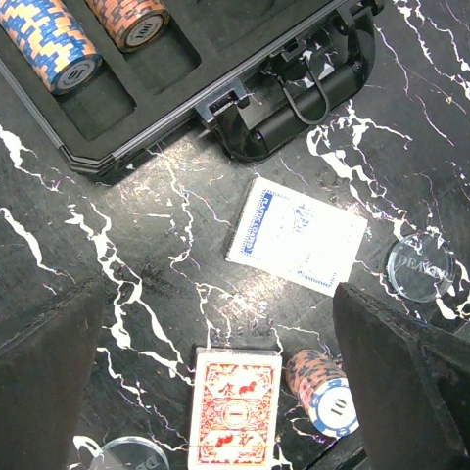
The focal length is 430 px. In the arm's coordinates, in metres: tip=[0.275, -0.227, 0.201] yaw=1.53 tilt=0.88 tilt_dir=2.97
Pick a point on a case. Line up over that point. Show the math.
Case: at (235, 44)
Spot straight below the gripper: (184, 260)
Error right in the picture ≈ 0.030 m
Error up in the picture ≈ 0.144 m
Picture right, in the arm's axes = (cos(yaw), sin(yaw)) = (cos(1.53), sin(1.53)) = (0.041, 0.999)
Picture up, in the arm's axes = (-sin(yaw), cos(yaw)) = (-0.999, 0.041)
Move = error right * picture right + error up * picture up = 0.030 * (0.041, 0.999) + 0.144 * (-0.999, 0.041) = (-0.143, 0.036) m
New position = tip + move = (0.275, -0.227) + (-0.143, 0.036) = (0.132, -0.191) m
Distance to move = sqrt((-0.143)^2 + 0.036^2) = 0.147 m
Lined up before the move (within 0.02 m)? 0.147 >= 0.02, so no
